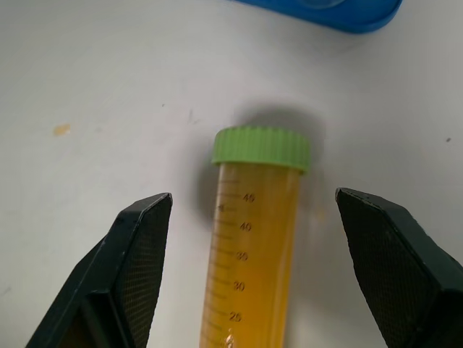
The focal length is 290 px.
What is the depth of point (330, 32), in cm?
12.8
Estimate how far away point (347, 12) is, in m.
0.126
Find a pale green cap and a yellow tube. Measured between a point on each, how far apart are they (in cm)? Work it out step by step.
Pale green cap: at (248, 144), depth ≈ 10.1 cm
Yellow tube: at (251, 246), depth ≈ 9.8 cm
Gap across the image ≈ 3.5 cm
Depth gap = 10.1 − 9.8 = 0.3 cm
Straight-line distance = √(gap across the image² + depth gap²) = √(3.5² + 0.3²) = 3.5 cm
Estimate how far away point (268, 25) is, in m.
0.135
